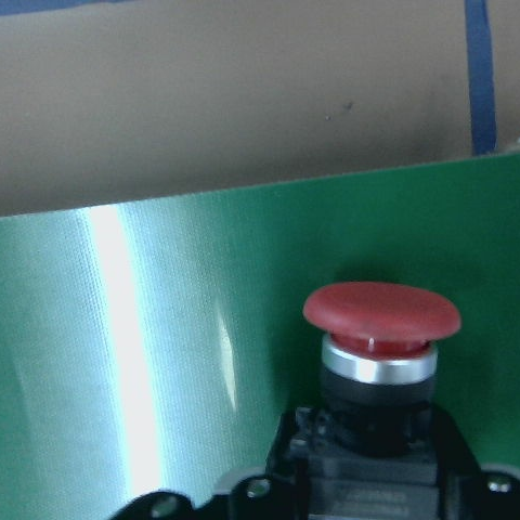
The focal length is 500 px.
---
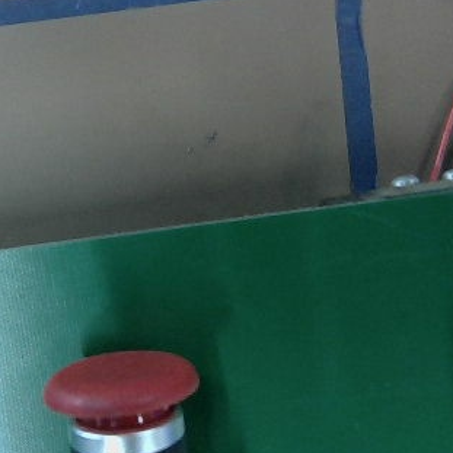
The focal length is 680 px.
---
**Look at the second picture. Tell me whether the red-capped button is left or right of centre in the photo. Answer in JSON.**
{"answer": "left"}

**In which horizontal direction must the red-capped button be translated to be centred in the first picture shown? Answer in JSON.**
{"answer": "left"}

